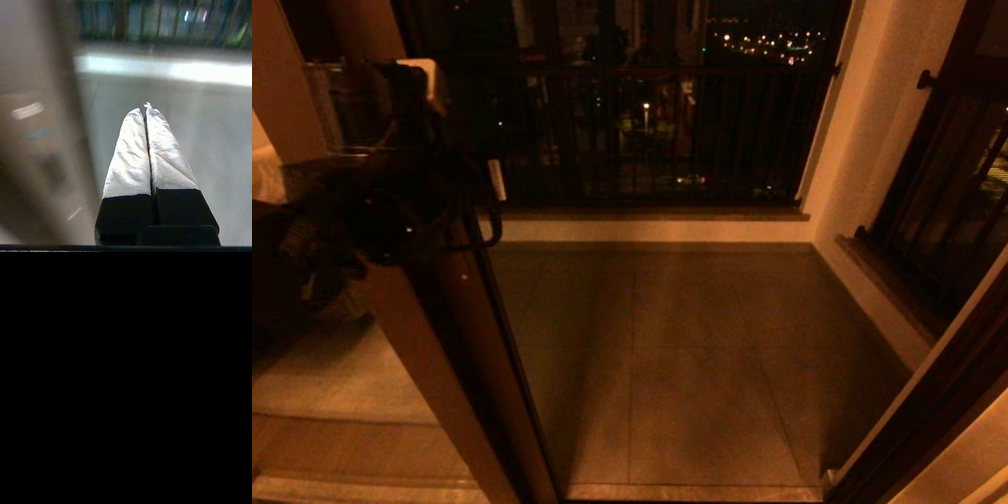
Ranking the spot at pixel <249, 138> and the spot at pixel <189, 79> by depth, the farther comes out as the spot at pixel <189, 79>.
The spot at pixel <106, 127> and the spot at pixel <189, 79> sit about 0.89 meters from each other.
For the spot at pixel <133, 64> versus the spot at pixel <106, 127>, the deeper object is the spot at pixel <133, 64>.
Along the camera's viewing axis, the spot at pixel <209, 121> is 1.76 meters out.
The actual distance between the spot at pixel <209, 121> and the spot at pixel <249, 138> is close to 0.30 meters.
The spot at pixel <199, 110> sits 1.84 meters from the camera.
